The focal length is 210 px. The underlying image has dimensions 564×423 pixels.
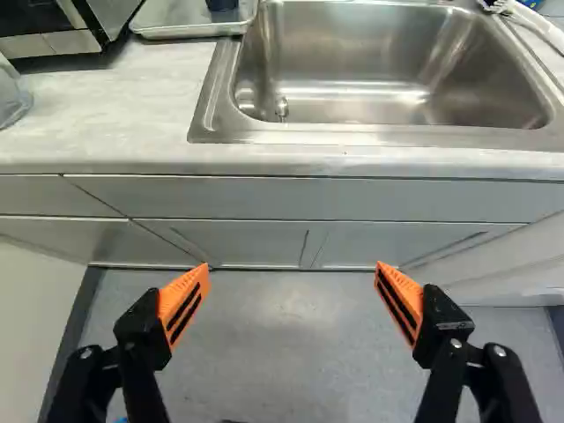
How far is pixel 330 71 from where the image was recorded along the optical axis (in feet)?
1.991

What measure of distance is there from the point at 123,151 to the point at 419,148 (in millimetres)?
408

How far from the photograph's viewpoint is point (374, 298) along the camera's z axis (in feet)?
3.306

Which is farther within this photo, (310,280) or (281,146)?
(310,280)

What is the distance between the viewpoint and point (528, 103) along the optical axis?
0.357m

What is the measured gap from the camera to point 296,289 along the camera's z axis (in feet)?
3.335

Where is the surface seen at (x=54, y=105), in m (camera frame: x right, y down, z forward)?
(-0.387, -0.187, 0.331)

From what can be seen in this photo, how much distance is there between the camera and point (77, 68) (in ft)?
1.218

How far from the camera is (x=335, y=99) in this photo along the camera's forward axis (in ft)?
2.056

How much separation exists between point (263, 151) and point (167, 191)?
188mm

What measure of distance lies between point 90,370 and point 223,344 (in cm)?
97.2

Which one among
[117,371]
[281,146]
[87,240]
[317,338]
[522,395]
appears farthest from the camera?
[317,338]

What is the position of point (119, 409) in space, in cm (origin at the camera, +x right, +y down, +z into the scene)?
(-68.6, 76.4, 81.5)

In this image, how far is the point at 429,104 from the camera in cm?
60.4

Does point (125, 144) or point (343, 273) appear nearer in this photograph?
point (125, 144)

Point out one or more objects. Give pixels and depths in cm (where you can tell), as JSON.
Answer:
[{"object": "tray", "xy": [189, 19]}, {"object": "sink", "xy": [212, 110], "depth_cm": 31.8}]

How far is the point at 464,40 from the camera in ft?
1.597

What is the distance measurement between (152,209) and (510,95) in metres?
0.731
